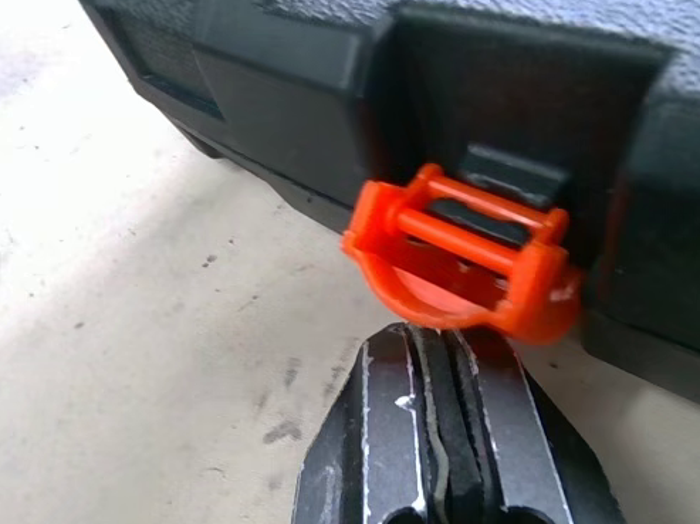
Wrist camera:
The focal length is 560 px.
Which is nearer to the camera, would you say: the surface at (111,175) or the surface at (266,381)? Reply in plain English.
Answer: The nearer one is the surface at (266,381).
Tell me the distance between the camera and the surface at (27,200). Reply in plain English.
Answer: The depth is 16.6 cm.
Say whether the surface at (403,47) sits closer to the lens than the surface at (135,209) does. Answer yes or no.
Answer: yes
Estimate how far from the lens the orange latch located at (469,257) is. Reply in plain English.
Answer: The depth is 6.8 cm.
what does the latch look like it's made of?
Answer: Molded plastic
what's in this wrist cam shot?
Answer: A worn dark gripper with its jaws closed is right up against an orange latch on a black case, which rests on a pale, scuffed surface.
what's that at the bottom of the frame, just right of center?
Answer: The gripper's closed jaws
